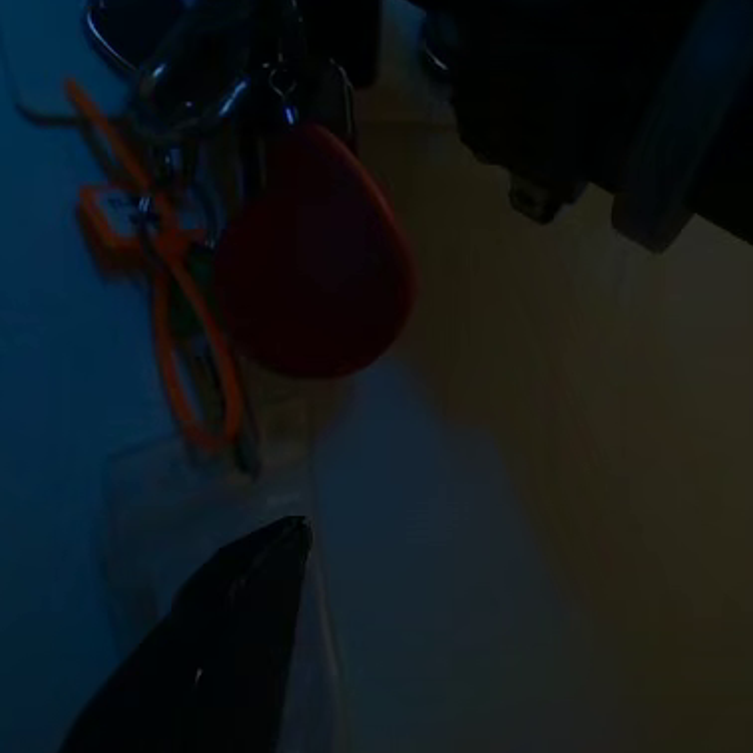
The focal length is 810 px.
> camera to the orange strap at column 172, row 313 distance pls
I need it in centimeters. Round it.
16 cm
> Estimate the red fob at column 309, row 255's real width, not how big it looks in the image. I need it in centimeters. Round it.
4 cm
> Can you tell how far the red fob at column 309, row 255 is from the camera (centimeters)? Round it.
15 cm
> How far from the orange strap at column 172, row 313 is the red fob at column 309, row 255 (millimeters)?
31 mm
